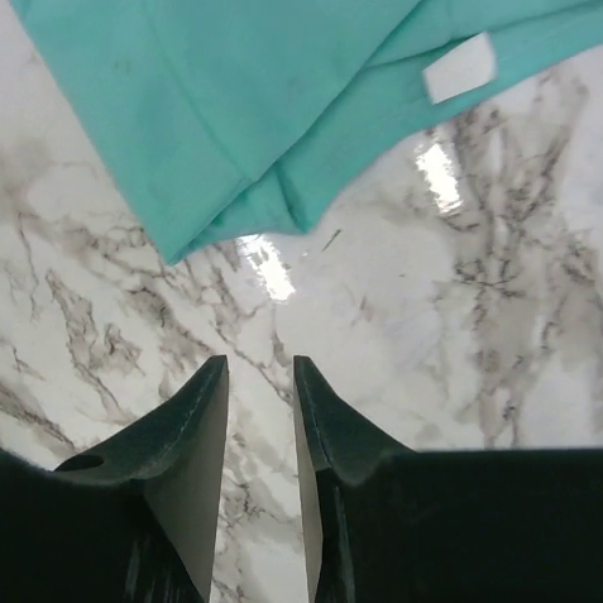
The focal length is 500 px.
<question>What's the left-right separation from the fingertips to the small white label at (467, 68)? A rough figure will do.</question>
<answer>right: 8 centimetres</answer>
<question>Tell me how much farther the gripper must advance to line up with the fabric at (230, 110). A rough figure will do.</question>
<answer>approx. 10 centimetres</answer>
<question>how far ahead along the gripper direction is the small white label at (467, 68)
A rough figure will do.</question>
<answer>approx. 11 centimetres</answer>
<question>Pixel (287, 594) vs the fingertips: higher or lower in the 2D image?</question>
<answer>lower</answer>
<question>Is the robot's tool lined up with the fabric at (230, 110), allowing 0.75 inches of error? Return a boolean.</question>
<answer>false</answer>
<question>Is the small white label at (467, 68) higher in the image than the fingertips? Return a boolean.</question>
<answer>true</answer>
